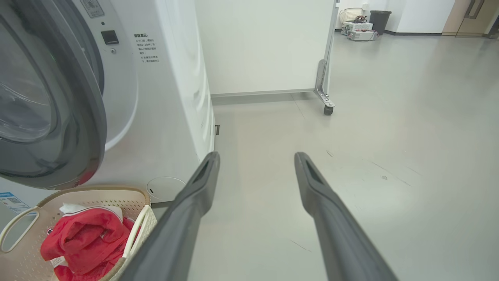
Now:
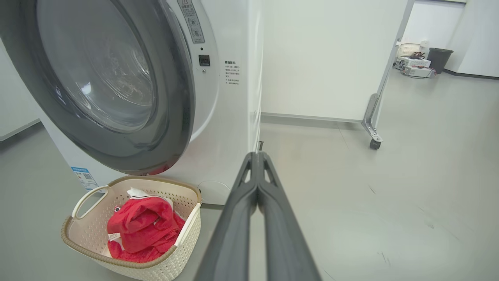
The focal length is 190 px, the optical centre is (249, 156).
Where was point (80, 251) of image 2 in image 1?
out of view
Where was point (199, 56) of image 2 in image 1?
[102, 33]
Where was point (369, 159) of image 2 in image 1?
[325, 126]
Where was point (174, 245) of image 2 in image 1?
[123, 257]
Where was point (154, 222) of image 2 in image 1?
[101, 235]
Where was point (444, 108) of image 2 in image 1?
[387, 67]
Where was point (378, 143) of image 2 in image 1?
[331, 109]
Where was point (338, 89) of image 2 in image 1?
[286, 59]
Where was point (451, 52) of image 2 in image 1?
[390, 13]
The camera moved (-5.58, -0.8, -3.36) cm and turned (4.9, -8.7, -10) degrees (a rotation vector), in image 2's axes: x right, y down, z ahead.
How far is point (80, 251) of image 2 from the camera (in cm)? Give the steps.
Match in image 1: out of view, so can't triangulate
Depth ≈ 38.2 cm
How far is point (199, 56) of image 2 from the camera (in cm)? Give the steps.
Match in image 1: (102, 33)
Lens distortion: too large to triangulate
Depth ≈ 38.8 cm
